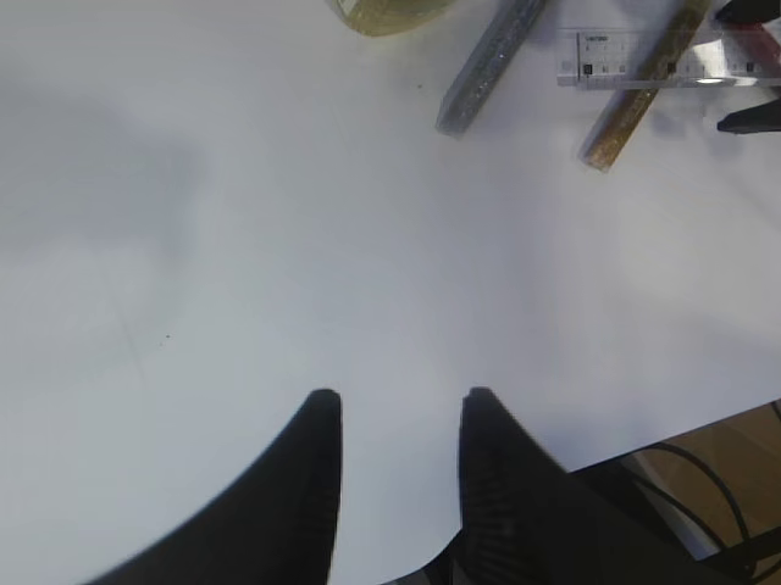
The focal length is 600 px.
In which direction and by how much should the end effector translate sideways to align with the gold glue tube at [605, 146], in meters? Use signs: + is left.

-0.11

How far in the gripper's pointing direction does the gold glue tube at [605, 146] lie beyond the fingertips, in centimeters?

23

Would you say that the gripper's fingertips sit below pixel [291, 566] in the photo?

no

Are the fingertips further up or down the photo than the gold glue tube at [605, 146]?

down

